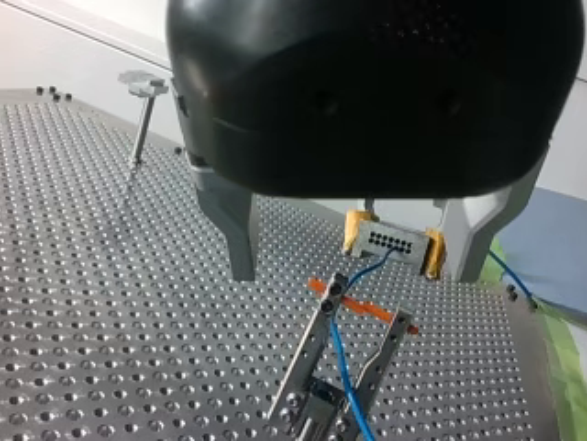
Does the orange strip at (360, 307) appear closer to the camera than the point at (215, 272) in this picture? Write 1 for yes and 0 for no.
1
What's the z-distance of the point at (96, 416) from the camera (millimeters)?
about 325 mm
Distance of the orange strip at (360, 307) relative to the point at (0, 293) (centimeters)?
about 30.6 cm
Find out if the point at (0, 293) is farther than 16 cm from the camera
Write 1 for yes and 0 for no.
1
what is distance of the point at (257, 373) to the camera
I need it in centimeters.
about 40.6 cm
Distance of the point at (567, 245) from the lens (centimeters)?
about 98.7 cm
